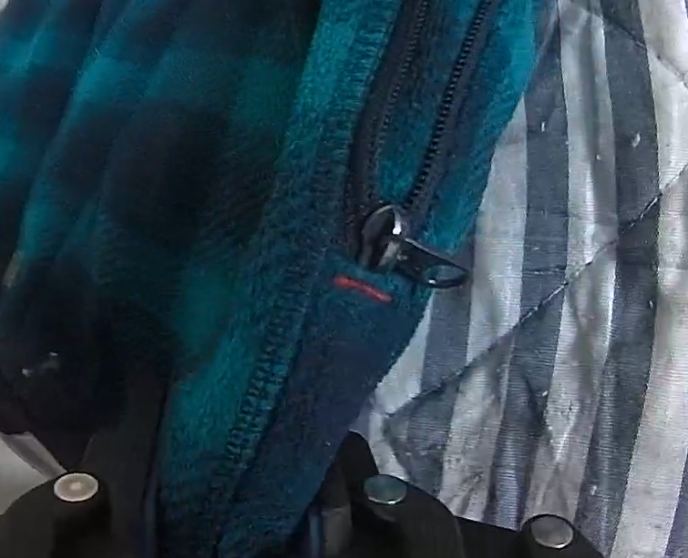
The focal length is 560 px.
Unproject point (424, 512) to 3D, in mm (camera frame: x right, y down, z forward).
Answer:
(13, 34, 79)

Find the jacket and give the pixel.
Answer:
(261, 13)

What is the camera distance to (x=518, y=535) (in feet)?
0.26

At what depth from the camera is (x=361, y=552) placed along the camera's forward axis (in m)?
0.08

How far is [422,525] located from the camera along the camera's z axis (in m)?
0.08

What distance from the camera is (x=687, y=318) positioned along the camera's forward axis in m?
0.17

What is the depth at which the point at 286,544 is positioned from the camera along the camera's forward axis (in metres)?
0.09

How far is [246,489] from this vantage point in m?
0.08

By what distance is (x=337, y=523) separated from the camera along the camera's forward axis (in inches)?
3.16

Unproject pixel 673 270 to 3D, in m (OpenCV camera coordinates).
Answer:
(0.114, 0.000, 0.170)

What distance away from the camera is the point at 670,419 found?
16.8 centimetres
